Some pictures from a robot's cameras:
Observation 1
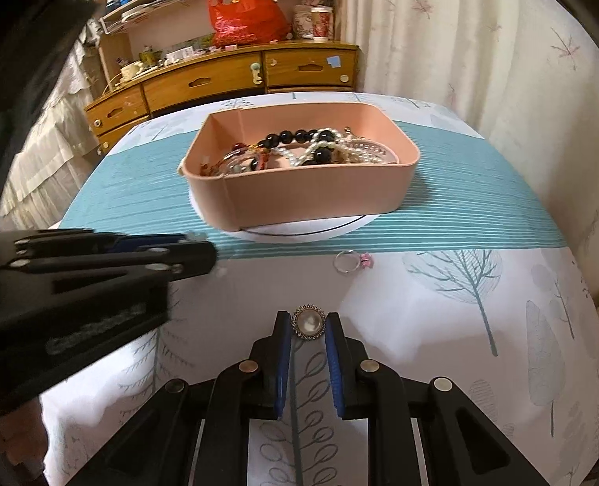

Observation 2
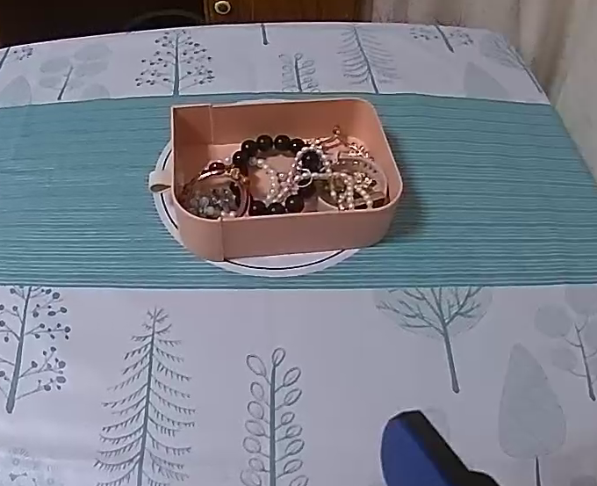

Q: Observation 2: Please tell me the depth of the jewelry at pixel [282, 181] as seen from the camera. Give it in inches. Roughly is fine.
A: 18 inches
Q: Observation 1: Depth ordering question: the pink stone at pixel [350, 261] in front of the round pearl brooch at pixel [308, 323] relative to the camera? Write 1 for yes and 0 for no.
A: 0
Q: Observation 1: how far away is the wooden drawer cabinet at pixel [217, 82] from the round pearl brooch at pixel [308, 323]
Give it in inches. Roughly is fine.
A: 39 inches
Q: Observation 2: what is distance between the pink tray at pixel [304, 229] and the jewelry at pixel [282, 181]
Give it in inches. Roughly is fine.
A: 3 inches
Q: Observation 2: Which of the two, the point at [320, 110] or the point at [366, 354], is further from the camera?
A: the point at [320, 110]
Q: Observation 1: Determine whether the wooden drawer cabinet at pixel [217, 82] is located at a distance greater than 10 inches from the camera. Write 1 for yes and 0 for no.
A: 1
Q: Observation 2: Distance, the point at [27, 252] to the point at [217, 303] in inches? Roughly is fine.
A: 6 inches
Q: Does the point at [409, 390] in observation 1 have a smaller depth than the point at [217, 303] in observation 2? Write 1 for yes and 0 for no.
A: 1
